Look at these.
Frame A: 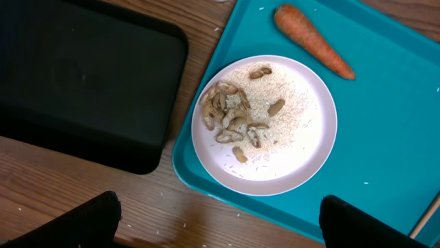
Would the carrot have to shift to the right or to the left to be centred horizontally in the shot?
left
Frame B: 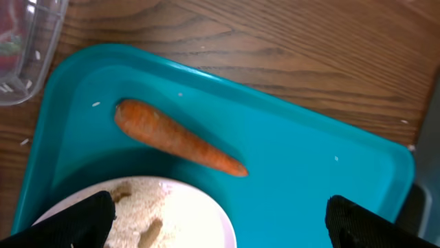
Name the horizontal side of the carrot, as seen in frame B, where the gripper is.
right
